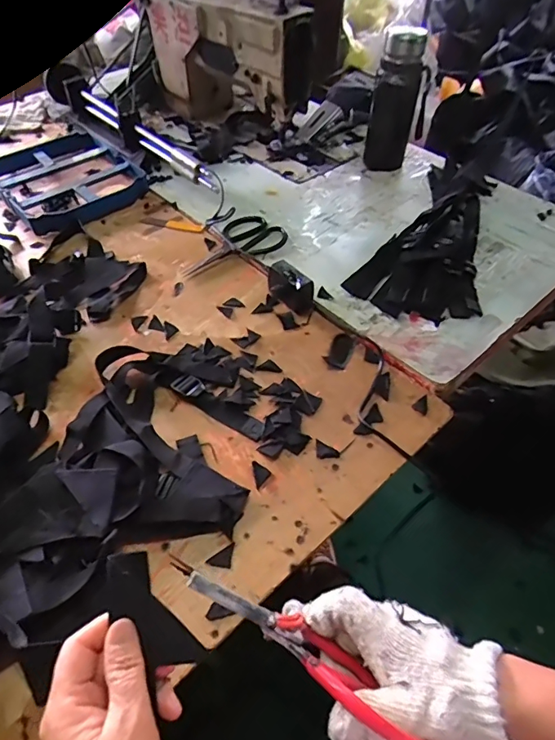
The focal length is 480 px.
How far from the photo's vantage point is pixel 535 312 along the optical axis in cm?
126.9

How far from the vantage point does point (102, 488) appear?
0.47 meters

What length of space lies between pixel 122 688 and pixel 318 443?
0.32 m

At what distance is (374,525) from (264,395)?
75.9 cm

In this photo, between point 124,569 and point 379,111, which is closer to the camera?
point 124,569

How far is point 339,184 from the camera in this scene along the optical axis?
84.7cm

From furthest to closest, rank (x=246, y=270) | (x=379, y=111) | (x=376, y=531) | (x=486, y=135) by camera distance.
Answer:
1. (x=486, y=135)
2. (x=376, y=531)
3. (x=379, y=111)
4. (x=246, y=270)

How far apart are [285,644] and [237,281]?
50.8cm

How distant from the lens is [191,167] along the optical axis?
78.7 cm

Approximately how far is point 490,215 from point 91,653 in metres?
0.77

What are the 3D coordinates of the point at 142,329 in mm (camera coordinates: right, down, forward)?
(-182, -55, 645)

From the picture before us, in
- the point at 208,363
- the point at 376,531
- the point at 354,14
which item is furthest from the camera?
the point at 354,14

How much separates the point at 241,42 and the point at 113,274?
47.0cm

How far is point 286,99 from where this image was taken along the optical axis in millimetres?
818

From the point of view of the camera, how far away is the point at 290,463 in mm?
527

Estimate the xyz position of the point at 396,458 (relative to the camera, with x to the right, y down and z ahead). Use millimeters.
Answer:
(132, 98, 529)

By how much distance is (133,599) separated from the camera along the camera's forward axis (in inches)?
11.99

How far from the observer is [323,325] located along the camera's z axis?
0.65m

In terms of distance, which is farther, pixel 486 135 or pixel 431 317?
pixel 486 135

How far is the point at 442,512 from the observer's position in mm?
1192

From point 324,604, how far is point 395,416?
268 mm

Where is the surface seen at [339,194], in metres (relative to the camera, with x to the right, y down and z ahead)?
(0.108, -0.304, 0.829)
